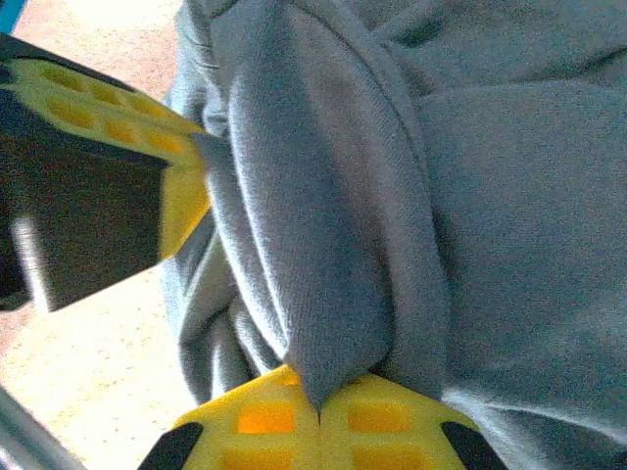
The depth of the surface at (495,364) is 10.1 cm.
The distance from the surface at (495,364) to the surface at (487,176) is 5.0 cm.
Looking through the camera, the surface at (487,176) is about 10.2 cm away.
